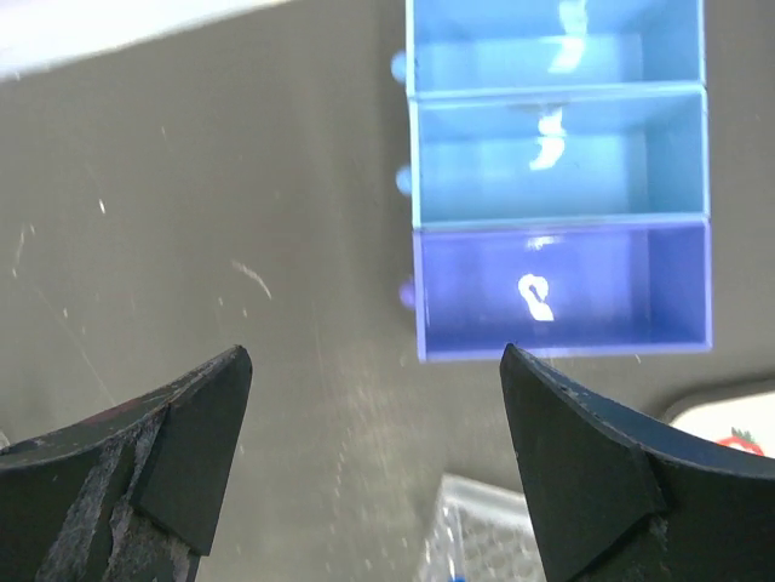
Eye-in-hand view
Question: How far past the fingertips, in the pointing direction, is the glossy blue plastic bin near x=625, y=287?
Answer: 13.8 cm

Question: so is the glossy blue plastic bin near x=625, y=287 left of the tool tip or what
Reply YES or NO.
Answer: NO

